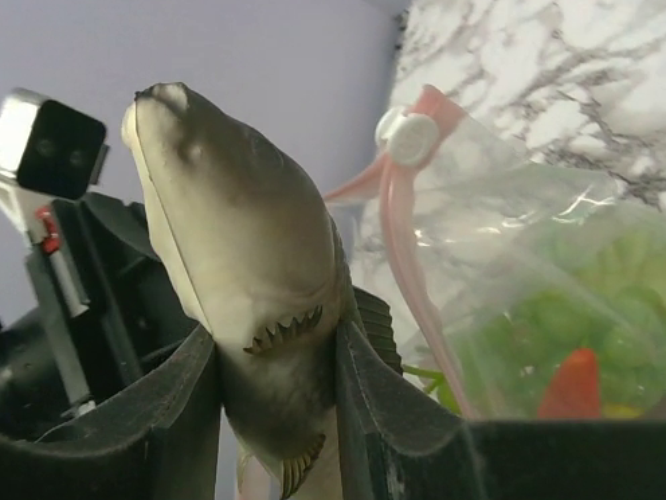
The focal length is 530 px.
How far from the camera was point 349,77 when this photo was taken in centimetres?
76.0

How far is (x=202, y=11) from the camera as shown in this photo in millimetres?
650

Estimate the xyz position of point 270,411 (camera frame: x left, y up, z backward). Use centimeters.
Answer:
(1.5, -3.9, -12.6)

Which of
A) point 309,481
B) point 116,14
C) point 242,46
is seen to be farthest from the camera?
point 242,46

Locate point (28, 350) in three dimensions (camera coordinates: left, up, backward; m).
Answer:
(0.128, -0.042, -0.213)

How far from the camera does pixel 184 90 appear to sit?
112 mm

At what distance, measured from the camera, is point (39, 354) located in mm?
211

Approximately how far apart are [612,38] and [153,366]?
0.452m

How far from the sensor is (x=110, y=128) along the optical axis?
58.5 centimetres

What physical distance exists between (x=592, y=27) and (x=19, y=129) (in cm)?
46.3

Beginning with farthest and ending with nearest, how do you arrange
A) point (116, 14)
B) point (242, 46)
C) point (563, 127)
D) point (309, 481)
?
point (242, 46)
point (116, 14)
point (563, 127)
point (309, 481)

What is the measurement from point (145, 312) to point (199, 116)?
12.3 centimetres

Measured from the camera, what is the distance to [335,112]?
0.743 metres

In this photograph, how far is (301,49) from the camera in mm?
721

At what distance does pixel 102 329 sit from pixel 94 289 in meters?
0.016

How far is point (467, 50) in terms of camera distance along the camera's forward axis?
610 mm

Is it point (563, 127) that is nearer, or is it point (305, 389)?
point (305, 389)

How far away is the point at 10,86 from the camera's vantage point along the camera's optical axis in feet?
1.756

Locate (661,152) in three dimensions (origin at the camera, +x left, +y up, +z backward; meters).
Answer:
(-0.235, 0.070, -0.390)

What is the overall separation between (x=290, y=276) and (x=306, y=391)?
2.9 centimetres

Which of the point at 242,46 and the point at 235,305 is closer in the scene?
the point at 235,305

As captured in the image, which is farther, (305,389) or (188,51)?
(188,51)

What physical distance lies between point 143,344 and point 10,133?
4.40 inches
